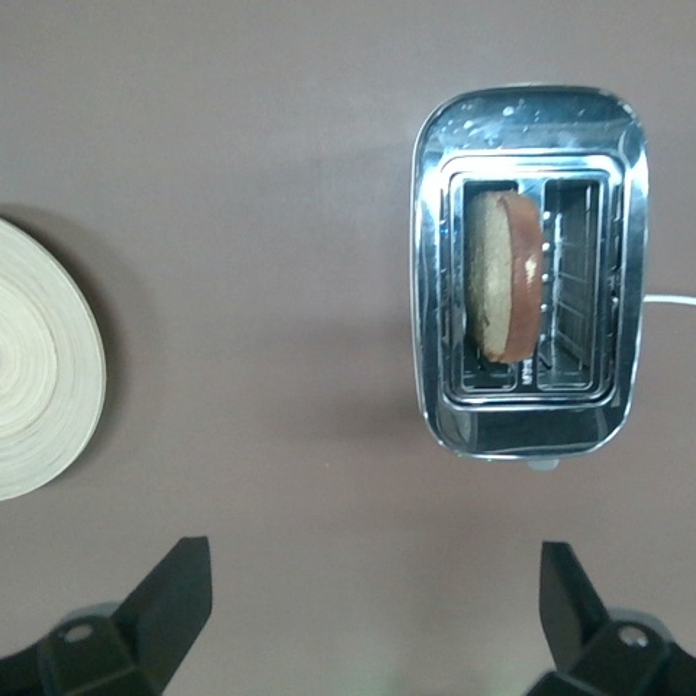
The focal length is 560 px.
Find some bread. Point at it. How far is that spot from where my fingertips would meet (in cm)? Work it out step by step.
Where the fingertips would meet: at (381, 554), depth ~ 16.4 cm
Bread: at (503, 218), depth ~ 32.7 cm
Forward = object depth - fingertip depth = 32.7 - 16.4 = 16.3 cm
Right of the fingertips ~ 6.1 cm
Down from the fingertips ~ -13.7 cm
Total distance = sqrt(forward**2 + right**2 + down**2) = sqrt(16.3**2 + 6.1**2 + (-13.7)**2) = 22.1 cm
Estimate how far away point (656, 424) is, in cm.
58.1
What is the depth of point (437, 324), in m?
0.379
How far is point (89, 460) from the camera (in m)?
0.598
